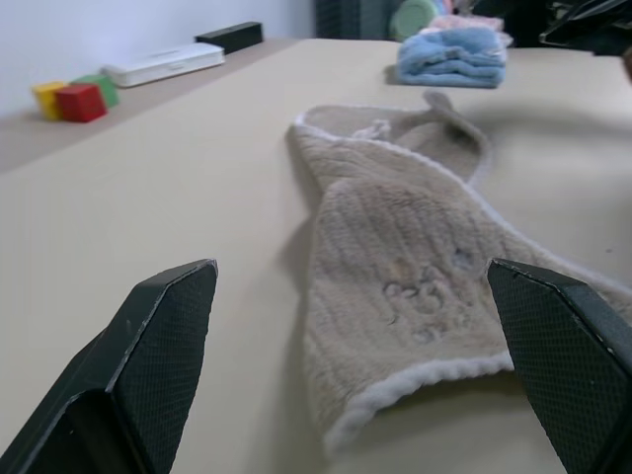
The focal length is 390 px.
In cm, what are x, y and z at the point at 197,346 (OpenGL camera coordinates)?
(-2.7, -2.5, -8.7)

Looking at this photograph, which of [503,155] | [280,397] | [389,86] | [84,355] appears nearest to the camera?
[84,355]

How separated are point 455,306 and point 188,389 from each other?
13.8 centimetres

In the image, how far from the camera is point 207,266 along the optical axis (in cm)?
9.6

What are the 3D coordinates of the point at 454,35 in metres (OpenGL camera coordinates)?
(0.212, 0.309, -0.587)

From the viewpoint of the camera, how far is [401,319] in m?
0.18

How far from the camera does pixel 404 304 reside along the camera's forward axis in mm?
185

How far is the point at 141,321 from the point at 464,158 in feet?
1.10

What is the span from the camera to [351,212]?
213mm

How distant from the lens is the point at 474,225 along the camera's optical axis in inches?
7.90

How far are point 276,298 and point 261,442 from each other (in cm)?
7.8

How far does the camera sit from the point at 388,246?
0.669 ft

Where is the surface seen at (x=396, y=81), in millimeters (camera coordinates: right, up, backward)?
(121, 233, -579)

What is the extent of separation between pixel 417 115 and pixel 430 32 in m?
0.26

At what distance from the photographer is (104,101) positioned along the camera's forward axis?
1.754ft

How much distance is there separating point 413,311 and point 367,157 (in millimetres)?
138

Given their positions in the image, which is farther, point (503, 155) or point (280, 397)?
point (503, 155)

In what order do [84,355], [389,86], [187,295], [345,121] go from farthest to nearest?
[389,86] > [345,121] > [187,295] > [84,355]

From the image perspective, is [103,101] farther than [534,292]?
Yes

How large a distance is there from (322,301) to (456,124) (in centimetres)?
27.2

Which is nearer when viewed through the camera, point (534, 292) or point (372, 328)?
point (534, 292)

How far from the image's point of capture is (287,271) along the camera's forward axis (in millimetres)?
232

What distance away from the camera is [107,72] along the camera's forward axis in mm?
640
